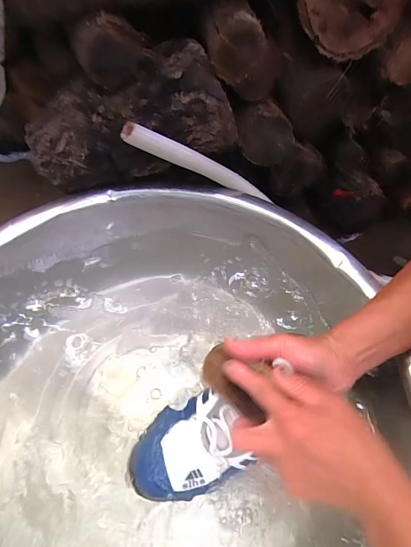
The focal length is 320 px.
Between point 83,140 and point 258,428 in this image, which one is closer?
point 258,428

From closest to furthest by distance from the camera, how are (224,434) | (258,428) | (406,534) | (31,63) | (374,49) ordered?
(406,534) < (258,428) < (224,434) < (374,49) < (31,63)

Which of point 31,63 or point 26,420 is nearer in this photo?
point 26,420

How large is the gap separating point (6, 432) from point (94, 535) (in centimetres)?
15.5

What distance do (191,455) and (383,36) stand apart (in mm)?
565

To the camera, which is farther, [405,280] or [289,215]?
[289,215]

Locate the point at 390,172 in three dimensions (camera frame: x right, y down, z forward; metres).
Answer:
(0.342, -0.187, 0.601)

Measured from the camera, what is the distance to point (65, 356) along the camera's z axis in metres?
0.455

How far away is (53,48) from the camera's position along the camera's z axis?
55.8 cm

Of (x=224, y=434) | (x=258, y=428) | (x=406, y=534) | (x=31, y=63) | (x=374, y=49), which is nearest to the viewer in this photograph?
(x=406, y=534)

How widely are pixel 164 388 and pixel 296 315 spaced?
0.213 metres

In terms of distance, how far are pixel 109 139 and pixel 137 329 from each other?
0.867 feet

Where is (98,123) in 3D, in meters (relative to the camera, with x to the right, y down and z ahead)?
(-0.137, -0.193, 0.417)

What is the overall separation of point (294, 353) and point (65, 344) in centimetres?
32.0

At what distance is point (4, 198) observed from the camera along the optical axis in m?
0.737

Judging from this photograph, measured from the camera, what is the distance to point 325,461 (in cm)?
25.5

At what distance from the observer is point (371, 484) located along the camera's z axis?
236 millimetres

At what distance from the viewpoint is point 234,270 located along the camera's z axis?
49.9 centimetres

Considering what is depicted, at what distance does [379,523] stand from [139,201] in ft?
1.548

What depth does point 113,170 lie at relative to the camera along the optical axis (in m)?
0.468

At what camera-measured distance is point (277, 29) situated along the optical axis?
447 millimetres

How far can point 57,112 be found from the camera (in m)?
0.437

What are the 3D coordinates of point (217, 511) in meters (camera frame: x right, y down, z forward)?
(0.013, 0.257, 0.350)
